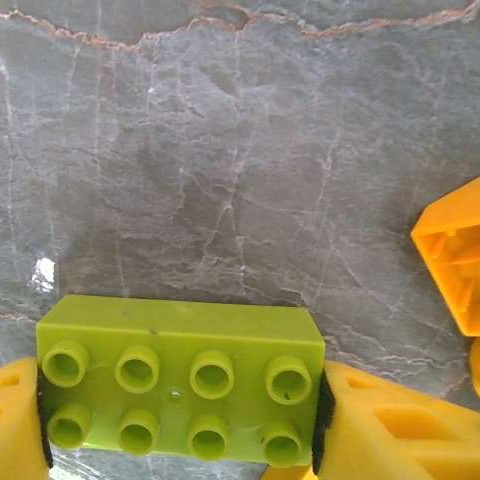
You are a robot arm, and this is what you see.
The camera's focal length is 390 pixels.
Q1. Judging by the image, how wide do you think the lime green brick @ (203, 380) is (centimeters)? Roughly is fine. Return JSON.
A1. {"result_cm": 3}

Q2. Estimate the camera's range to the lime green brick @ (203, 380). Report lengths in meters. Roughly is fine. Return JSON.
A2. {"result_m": 0.08}

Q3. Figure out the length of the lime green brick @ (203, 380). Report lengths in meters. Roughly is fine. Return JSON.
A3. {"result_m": 0.06}

